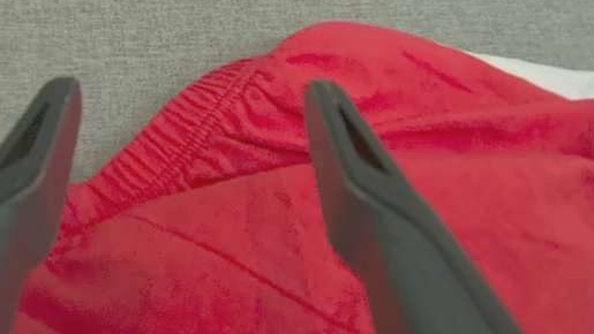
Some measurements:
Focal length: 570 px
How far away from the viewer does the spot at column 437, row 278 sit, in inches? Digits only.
2.9
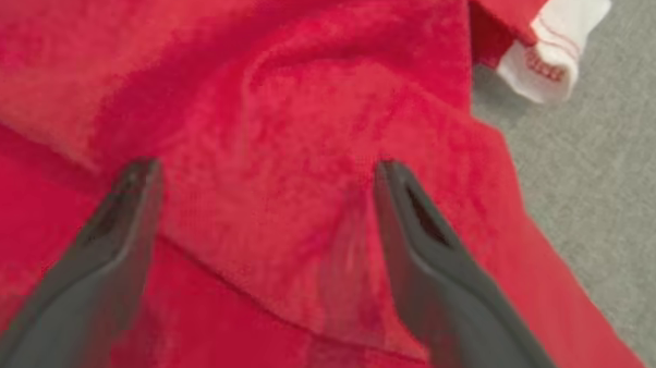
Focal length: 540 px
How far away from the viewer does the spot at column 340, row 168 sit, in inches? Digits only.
4.3
